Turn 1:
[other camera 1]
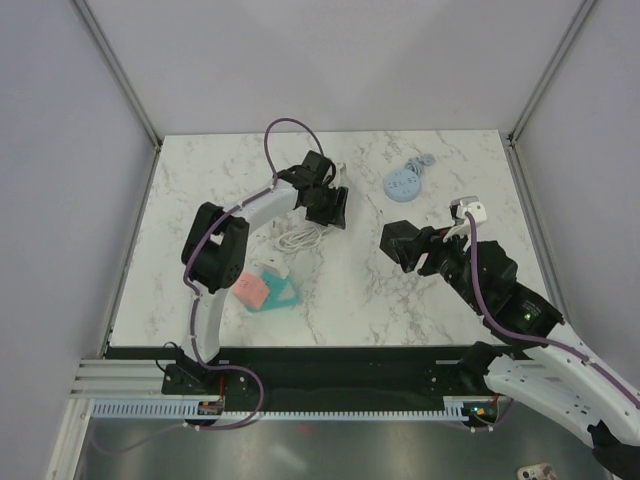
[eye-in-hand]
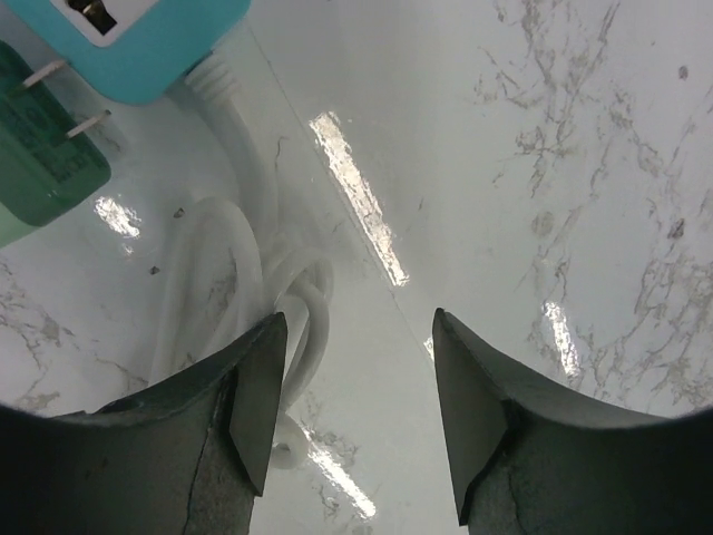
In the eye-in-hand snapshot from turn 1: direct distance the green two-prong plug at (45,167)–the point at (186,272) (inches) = 2.4
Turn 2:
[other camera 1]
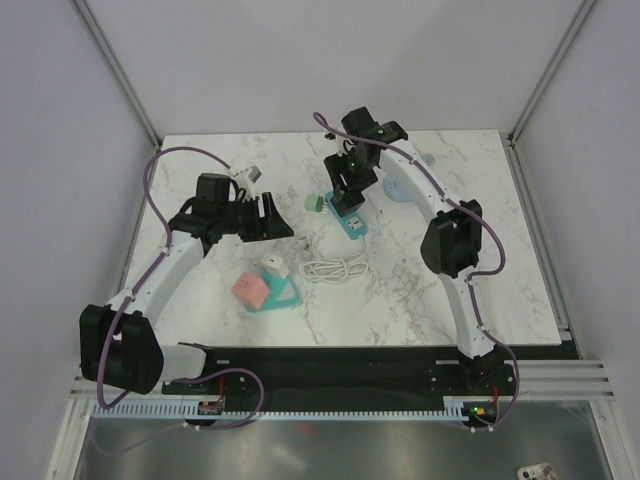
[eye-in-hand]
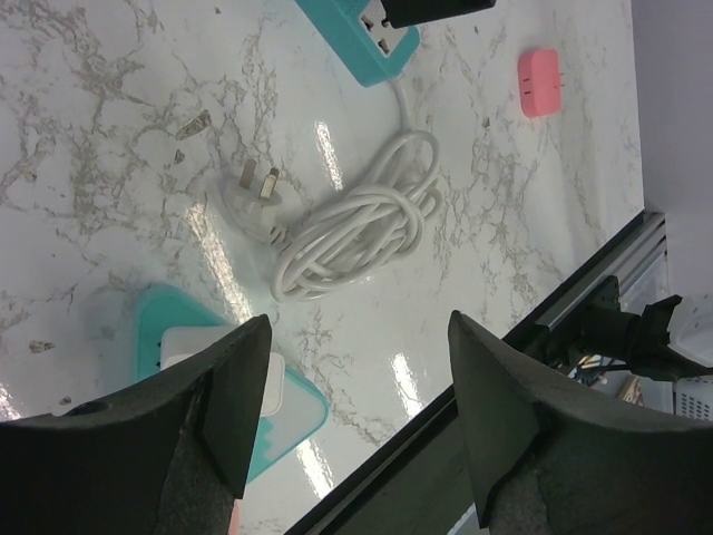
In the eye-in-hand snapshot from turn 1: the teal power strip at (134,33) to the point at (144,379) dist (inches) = 4.8
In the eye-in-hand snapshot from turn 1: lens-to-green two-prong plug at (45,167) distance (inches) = 4.2
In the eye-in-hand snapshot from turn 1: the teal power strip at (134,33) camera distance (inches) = 4.0
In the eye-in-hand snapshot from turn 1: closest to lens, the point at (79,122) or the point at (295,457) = point at (79,122)
